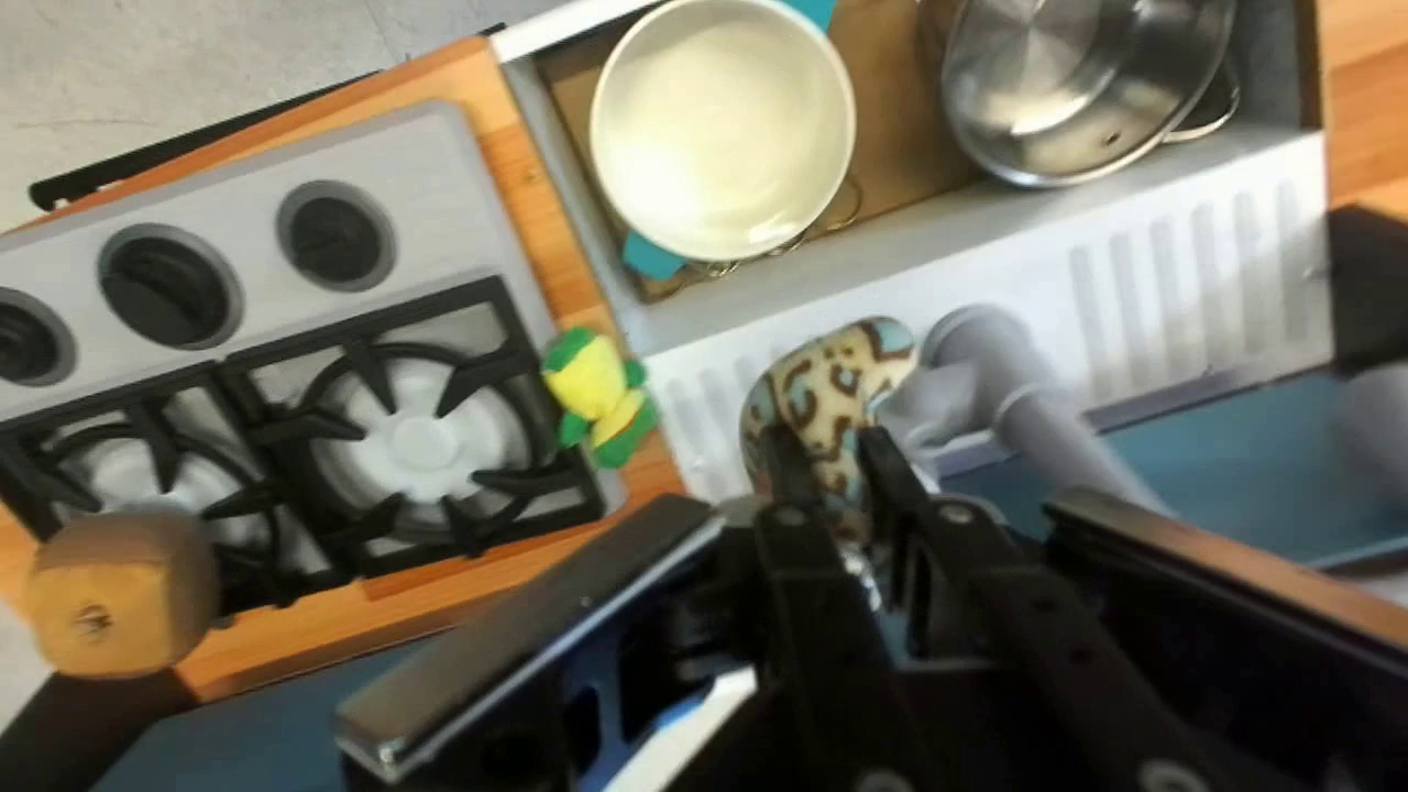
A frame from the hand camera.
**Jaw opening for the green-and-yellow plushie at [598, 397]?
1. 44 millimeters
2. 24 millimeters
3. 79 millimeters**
1

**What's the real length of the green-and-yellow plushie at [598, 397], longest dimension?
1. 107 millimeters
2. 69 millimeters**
2

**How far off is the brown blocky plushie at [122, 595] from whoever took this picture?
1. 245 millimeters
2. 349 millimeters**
2

